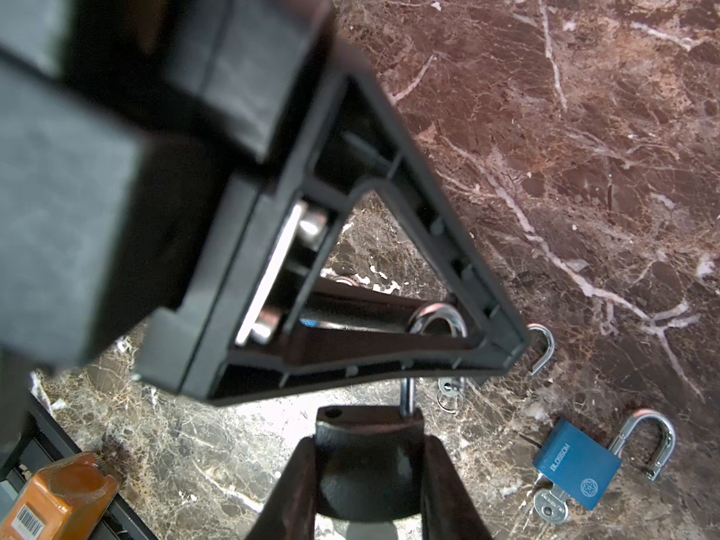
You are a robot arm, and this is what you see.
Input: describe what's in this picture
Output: A black gripper holds a dark padlock with a silver shackle above a brown marble-patterned surface, with an open blue padlock with keys lying at the right and an orange package in a black tray at the lower left.
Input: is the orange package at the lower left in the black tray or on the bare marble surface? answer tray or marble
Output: Tray
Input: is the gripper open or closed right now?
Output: Closed around a padlock
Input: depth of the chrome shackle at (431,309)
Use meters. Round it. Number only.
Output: 0.10
